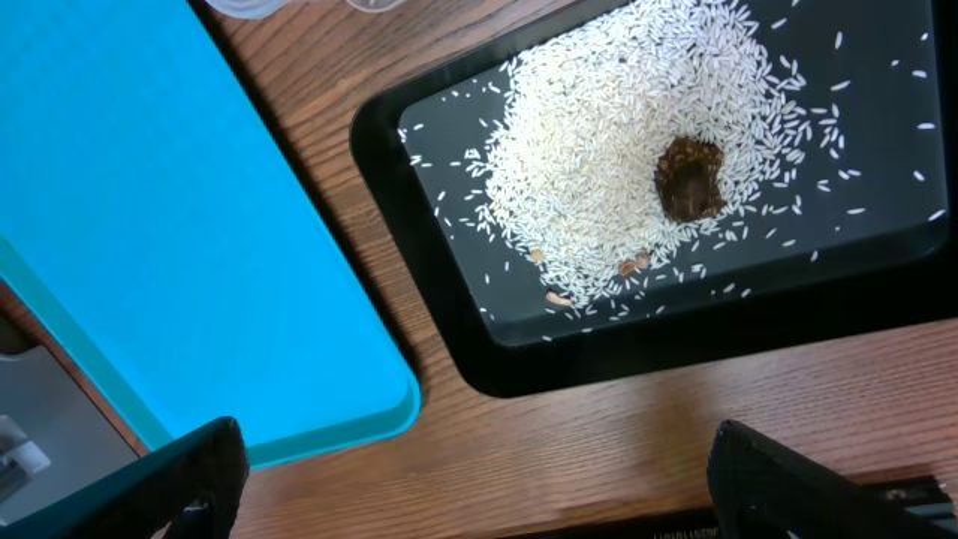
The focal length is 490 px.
the black tray at column 876, row 282 offset left or right of the fingertips: right: 208 mm
remaining stroke from the jaw tips to the black tray at column 876, row 282: 154 mm
